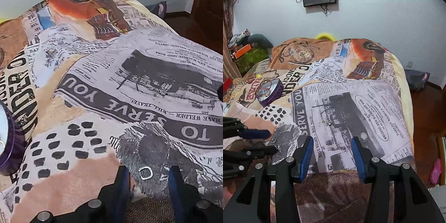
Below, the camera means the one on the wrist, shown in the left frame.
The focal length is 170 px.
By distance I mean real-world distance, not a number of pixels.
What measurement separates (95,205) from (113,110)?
0.108 metres

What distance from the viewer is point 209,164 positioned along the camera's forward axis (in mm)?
111

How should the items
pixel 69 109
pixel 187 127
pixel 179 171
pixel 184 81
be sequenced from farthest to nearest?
pixel 184 81, pixel 69 109, pixel 187 127, pixel 179 171

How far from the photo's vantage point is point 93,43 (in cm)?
29.6

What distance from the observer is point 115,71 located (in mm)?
219

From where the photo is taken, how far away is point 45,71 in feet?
0.849

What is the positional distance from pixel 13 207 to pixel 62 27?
0.389 m

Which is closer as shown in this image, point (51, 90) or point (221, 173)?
point (221, 173)

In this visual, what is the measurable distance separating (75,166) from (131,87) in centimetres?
11.5

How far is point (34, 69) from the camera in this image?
0.886ft

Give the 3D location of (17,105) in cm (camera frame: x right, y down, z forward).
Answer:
(-14.1, -1.2, 22.8)

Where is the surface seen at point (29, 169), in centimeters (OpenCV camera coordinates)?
(-7.4, 4.7, 13.3)

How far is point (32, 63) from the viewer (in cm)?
29.3

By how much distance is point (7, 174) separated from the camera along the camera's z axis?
0.557ft

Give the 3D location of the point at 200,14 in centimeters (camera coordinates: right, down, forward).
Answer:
(95.7, -116.7, 158.3)

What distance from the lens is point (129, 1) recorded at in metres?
0.532

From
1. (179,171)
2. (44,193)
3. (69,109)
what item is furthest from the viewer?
(69,109)

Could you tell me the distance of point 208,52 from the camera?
252 millimetres

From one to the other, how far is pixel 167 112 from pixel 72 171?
10.8 cm

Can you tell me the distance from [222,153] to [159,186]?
59 millimetres

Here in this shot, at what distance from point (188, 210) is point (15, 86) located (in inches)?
11.38

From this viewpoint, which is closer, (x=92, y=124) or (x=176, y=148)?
(x=176, y=148)

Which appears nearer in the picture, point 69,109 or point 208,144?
point 208,144
